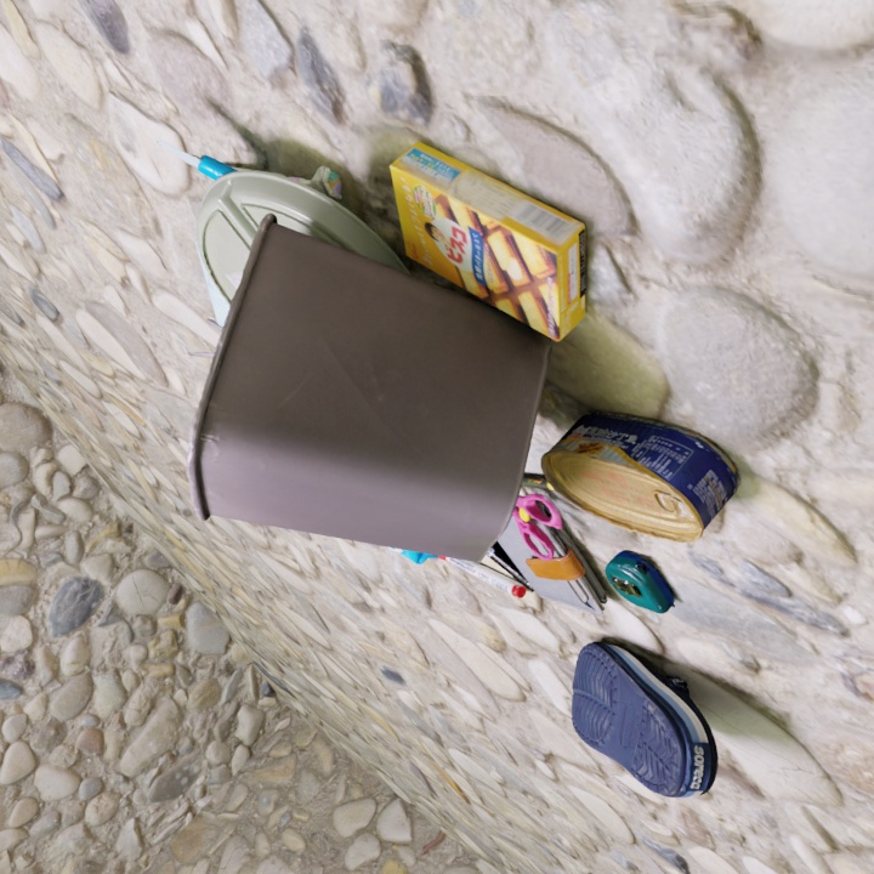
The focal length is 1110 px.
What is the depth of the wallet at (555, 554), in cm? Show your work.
Edge pixels: (531, 492), (599, 614)
Real size across the line of sight ≈ 13.2 cm
Size in pixels = sqrt((599 - 531)^2 + (614 - 492)^2) = 140 px
Distance from the camera = focal length * real size / size in pixels = 1110 * 13.2 / 140 = 104.7 cm
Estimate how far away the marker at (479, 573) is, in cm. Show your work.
Edge pixels: (440, 557), (522, 598)
Real size across the line of sight ≈ 10.2 cm
Size in pixels = sqrt((522 - 440)^2 + (598 - 557)^2) = 92 px
Distance from the camera = focal length * real size / size in pixels = 1110 * 10.2 / 92 = 123.1 cm
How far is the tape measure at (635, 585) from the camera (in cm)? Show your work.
Edge pixels: (614, 556), (668, 610)
Real size across the line of sight ≈ 6.6 cm
Size in pixels = sqrt((668 - 614)^2 + (610 - 556)^2) = 76 px
Distance from the camera = focal length * real size / size in pixels = 1110 * 6.6 / 76 = 96.4 cm
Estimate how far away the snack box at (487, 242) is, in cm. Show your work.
Edge pixels: (392, 183), (584, 289)
Real size across the line of sight ≈ 14.5 cm
Size in pixels = sqrt((584 - 392)^2 + (289 - 183)^2) = 219 px
Distance from the camera = focal length * real size / size in pixels = 1110 * 14.5 / 219 = 73.5 cm
